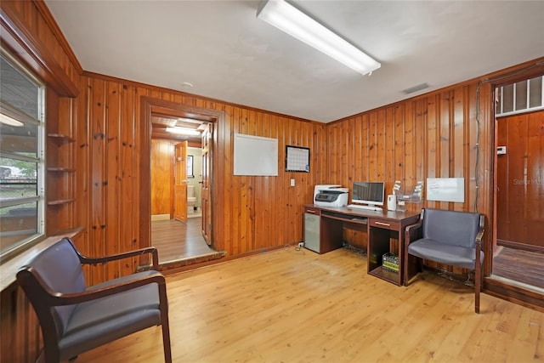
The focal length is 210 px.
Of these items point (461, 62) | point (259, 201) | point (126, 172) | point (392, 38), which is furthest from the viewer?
point (259, 201)

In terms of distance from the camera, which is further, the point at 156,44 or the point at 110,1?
the point at 156,44

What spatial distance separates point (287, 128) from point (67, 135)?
115 inches

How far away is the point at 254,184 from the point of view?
3.53 metres

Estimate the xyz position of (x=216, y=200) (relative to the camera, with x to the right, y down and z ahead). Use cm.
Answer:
(-82, 28, 316)

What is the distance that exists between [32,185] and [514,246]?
6.23 metres

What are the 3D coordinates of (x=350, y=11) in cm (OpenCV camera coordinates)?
(53, -115, 146)

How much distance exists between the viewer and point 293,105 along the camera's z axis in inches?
133

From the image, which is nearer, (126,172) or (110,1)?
(110,1)

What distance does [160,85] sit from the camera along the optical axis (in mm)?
2629

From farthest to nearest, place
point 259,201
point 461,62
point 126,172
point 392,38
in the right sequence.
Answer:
1. point 259,201
2. point 126,172
3. point 461,62
4. point 392,38

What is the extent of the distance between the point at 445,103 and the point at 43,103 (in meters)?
4.20

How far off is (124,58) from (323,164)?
3.45 meters

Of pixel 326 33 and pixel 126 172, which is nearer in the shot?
pixel 326 33

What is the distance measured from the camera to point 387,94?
2.90 metres

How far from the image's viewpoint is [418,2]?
1387mm

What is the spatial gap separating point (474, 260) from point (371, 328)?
1211 millimetres

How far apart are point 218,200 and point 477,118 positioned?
11.1ft

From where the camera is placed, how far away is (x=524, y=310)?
1998 millimetres

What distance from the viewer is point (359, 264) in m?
3.10

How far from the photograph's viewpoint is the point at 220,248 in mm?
3176

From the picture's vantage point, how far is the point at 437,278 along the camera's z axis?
2.66 m

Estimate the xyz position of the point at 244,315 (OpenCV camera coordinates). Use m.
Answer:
(-0.25, 1.22, 1.95)
